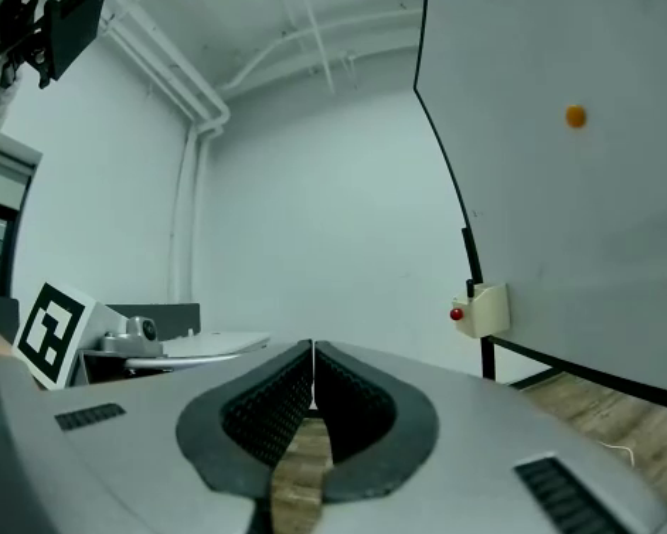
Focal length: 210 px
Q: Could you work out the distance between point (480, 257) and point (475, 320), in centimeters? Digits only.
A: 21.8
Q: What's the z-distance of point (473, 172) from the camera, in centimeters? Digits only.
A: 52.2
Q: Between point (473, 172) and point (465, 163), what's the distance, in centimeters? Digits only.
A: 5.1
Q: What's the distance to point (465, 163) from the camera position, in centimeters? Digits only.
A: 55.2
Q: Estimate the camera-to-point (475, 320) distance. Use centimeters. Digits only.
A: 48.1
